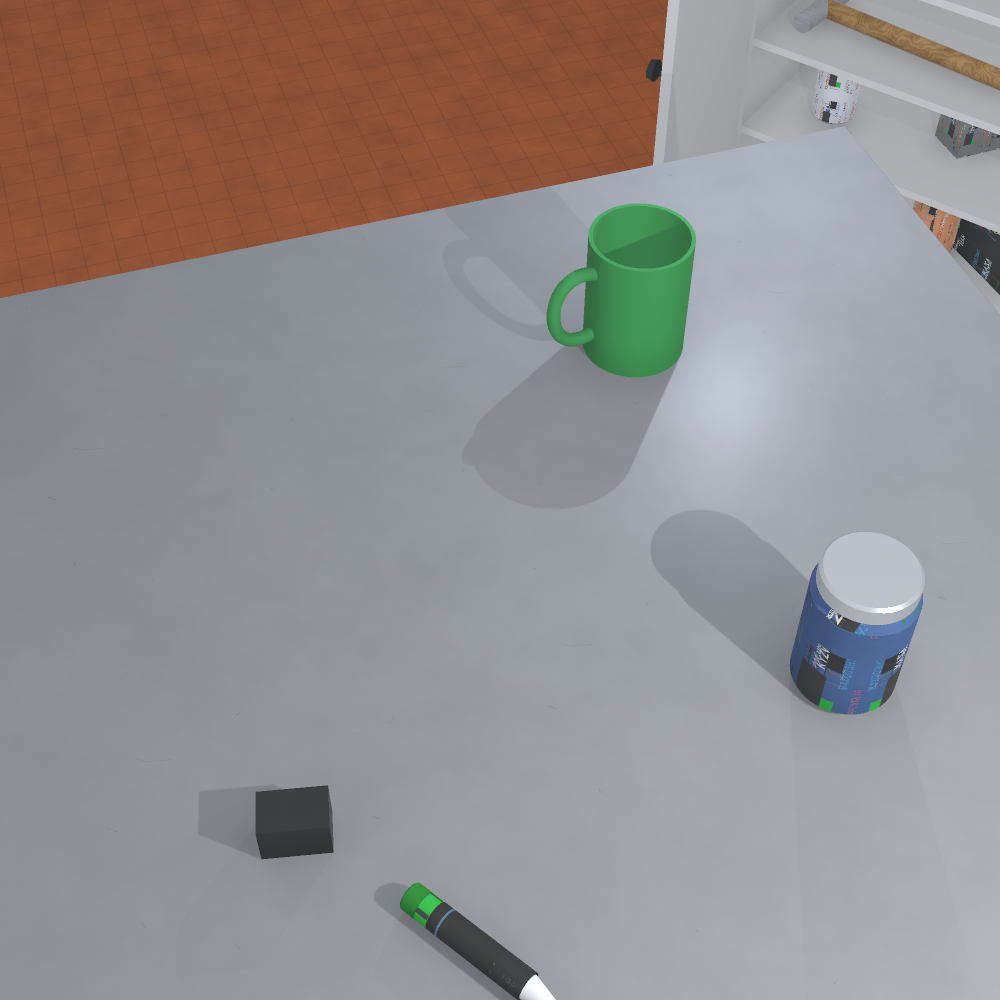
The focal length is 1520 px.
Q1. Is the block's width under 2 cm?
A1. no

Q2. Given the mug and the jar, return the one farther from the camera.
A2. Farther: the mug

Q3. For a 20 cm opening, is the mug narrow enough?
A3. yes

